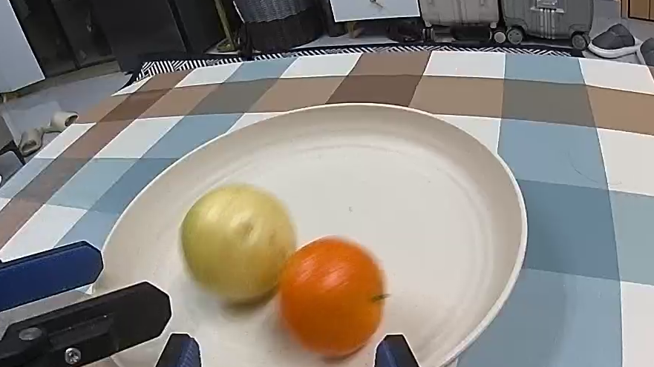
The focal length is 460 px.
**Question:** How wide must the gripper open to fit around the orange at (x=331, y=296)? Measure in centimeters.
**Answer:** 3.8 cm.

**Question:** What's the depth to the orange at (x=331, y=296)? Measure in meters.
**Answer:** 0.151 m.

